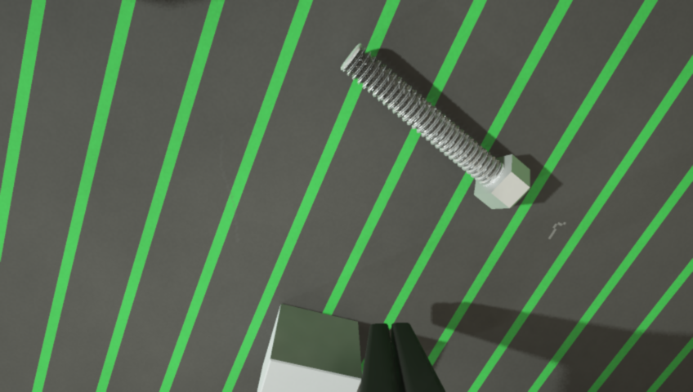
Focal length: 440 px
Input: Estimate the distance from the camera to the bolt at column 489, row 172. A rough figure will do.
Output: Approximately 0.11 m
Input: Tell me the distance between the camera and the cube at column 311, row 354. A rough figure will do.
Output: Approximately 0.12 m
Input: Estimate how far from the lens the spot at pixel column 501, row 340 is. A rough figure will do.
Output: Approximately 0.14 m
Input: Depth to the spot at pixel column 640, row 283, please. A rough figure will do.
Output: Approximately 0.14 m
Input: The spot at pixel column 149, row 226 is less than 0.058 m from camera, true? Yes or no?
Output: No
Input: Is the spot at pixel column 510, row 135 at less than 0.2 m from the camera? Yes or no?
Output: Yes
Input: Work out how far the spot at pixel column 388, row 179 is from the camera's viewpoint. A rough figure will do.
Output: Approximately 0.12 m
